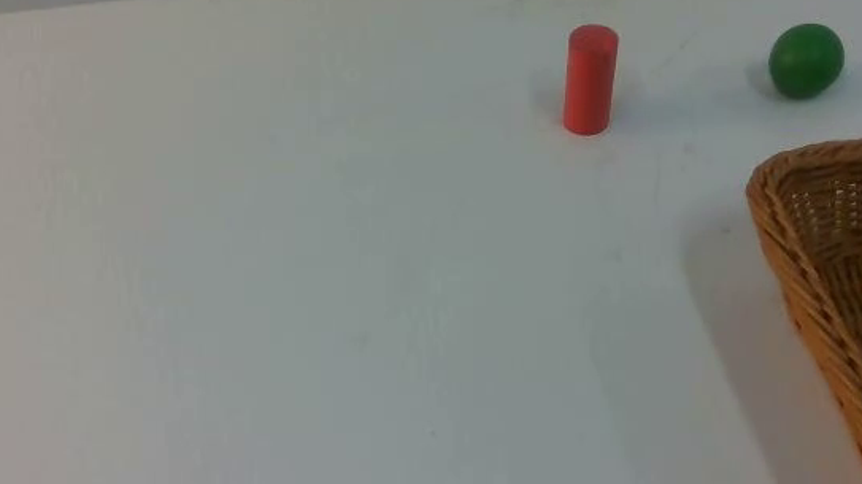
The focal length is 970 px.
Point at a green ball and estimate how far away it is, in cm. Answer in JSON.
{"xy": [805, 59], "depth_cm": 60.8}
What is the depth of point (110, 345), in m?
0.528
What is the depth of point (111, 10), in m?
0.751
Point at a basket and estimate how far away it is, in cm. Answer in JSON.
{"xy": [854, 218], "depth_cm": 52.1}
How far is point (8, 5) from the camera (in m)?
0.760
